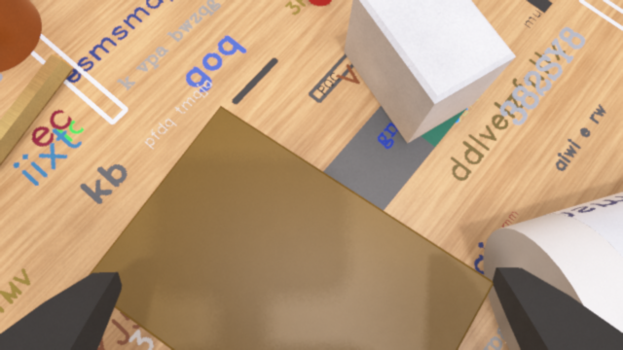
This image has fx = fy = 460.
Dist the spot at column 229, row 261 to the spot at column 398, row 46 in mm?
81 millimeters
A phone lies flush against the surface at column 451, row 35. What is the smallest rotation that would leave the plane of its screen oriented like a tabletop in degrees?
0°
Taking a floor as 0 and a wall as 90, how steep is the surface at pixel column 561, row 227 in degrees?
57°
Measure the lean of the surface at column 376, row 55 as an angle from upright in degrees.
0°
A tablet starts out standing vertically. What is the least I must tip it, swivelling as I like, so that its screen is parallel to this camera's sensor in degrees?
75°
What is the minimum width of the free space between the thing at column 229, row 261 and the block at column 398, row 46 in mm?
32 millimeters
